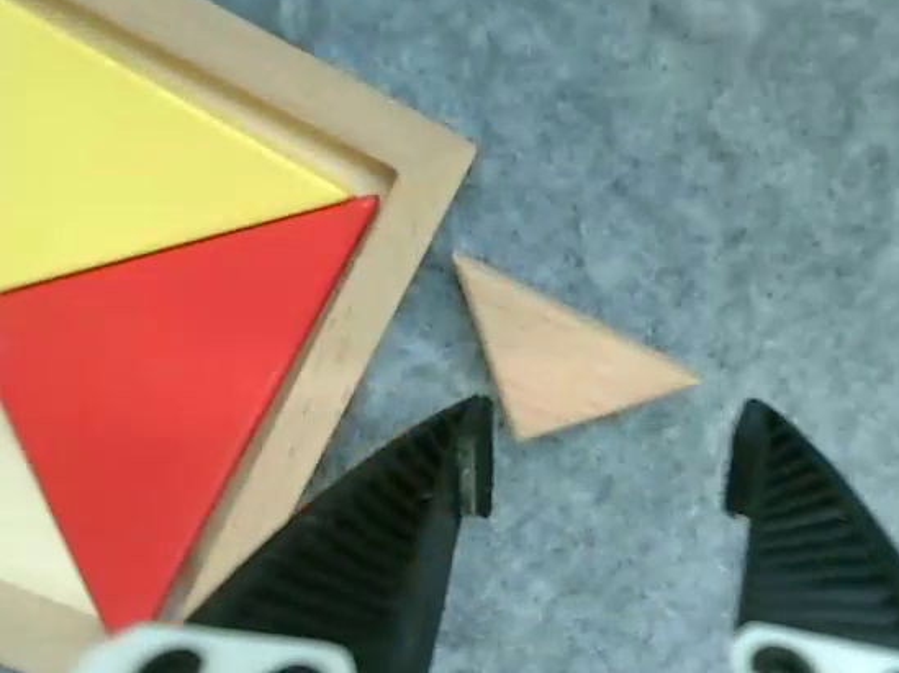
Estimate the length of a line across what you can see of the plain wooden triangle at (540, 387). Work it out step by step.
Real size ≈ 2.4 cm
Endpoints: (516, 437), (578, 313)
Size in pixels = √((578 - 516)² + (437 - 313)²) = 139 px
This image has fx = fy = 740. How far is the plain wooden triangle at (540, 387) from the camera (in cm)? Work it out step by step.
Distance from the camera = focal length · real size / size in pixels = 740 · 2.4 / 139 = 12.8 cm
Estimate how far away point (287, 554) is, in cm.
8.7
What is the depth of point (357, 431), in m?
0.136
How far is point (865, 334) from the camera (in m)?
0.134
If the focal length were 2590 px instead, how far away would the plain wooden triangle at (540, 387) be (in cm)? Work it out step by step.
Distance from the camera = focal length · real size / size in pixels = 2590 · 2.4 / 139 = 44.7 cm
